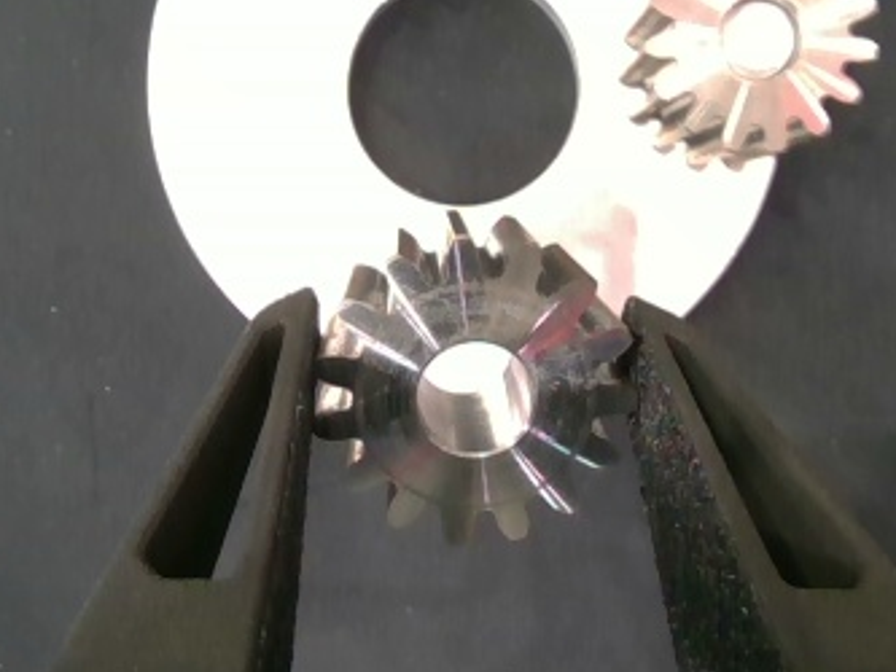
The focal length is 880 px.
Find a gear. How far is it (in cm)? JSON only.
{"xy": [472, 393], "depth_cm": 11.2}
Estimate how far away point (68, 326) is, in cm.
20.2
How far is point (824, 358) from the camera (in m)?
0.200
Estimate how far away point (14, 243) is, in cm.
20.0
